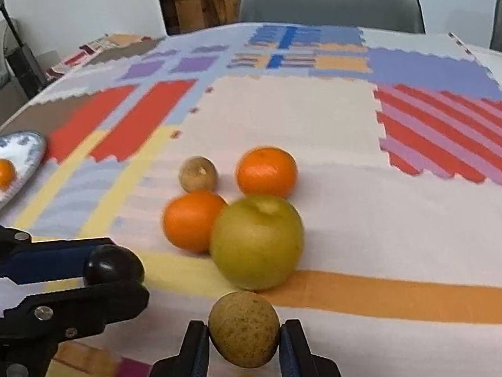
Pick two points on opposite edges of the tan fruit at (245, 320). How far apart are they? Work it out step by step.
Real span ≈ 2.6 cm
Edge pixels: (232, 363), (255, 293)
Span in pixels = √((255 − 232)² + (363 − 293)²) = 74 px
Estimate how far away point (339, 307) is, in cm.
17.4
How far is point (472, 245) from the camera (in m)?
0.186
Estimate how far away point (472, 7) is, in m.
0.715
